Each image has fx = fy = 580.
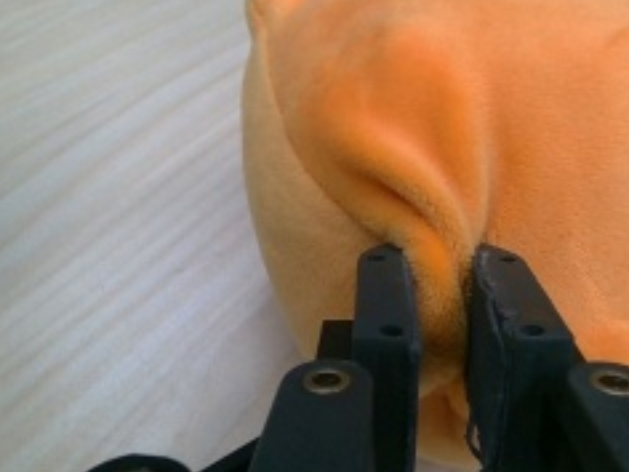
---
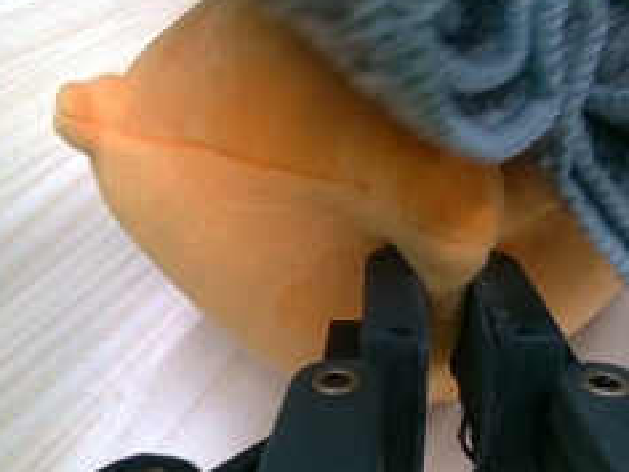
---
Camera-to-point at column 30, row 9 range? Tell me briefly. That's 31.3 centimetres.
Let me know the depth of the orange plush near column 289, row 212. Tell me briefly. Approximately 10.6 centimetres.
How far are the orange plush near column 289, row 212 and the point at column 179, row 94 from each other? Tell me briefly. roughly 3.1 centimetres
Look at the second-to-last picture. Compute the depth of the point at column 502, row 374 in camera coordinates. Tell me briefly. Approximately 7.5 centimetres.
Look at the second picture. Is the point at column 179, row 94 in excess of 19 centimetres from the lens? no
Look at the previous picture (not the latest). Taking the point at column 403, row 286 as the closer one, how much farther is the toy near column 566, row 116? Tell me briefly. Close to 2.6 centimetres.
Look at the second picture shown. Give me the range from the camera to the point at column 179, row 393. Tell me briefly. Roughly 17.0 centimetres.
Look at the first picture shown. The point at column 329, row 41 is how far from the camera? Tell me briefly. Close to 11.4 centimetres.
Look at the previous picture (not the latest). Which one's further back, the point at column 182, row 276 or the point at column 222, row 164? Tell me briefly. The point at column 222, row 164 sits farther back.
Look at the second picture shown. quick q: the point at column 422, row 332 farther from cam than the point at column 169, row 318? no
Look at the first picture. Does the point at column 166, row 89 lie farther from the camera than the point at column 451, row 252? yes
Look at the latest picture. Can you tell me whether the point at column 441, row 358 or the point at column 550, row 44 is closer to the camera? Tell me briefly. The closer one is the point at column 550, row 44.
